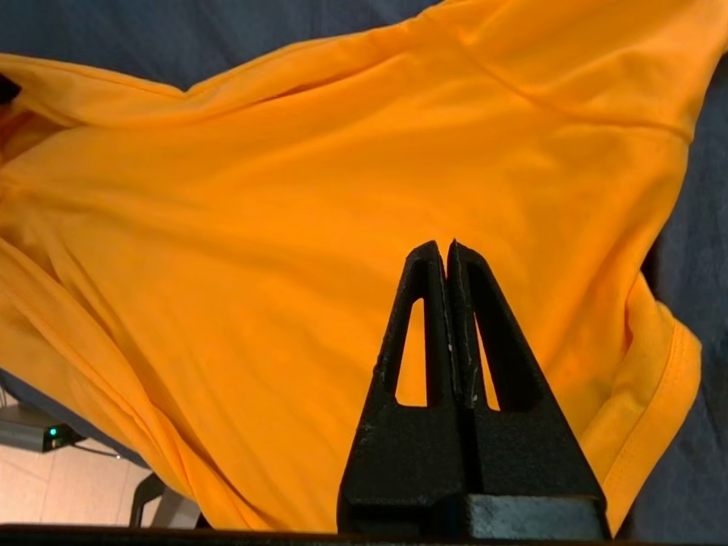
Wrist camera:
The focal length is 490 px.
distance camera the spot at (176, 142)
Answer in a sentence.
The estimated depth of the spot at (176, 142) from the camera is 31.5 cm.

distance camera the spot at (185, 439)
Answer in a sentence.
The estimated depth of the spot at (185, 439) from the camera is 31.6 cm.

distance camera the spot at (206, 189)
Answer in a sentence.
The estimated depth of the spot at (206, 189) from the camera is 30.8 cm.

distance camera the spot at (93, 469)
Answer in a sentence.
The estimated depth of the spot at (93, 469) from the camera is 111.0 cm.

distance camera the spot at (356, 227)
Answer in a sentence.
The estimated depth of the spot at (356, 227) from the camera is 27.2 cm.

